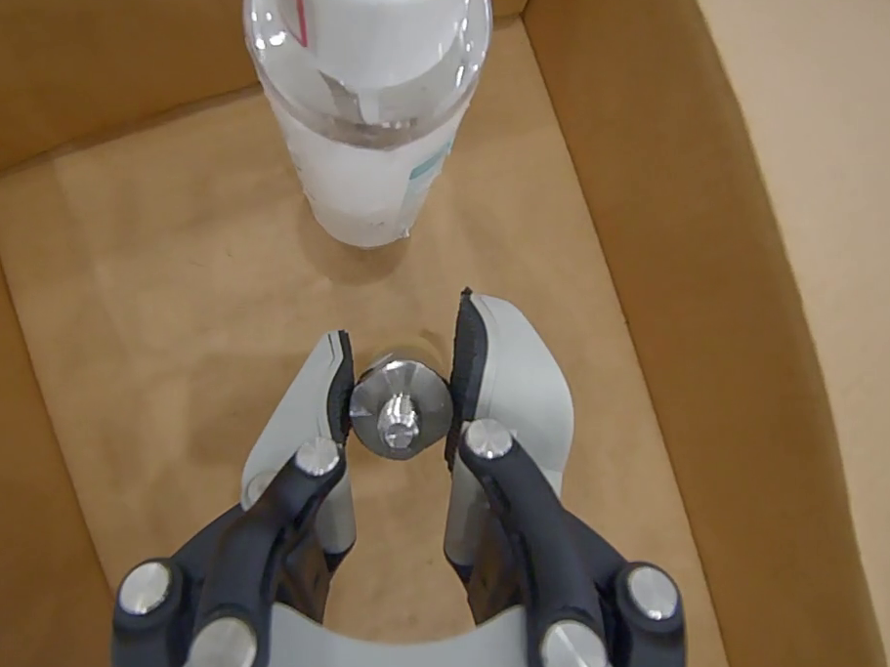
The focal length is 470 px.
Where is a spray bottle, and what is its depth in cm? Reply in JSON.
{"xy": [368, 7], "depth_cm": 5.4}
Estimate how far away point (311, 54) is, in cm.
6.5
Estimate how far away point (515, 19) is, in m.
0.17
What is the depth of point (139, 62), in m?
0.13
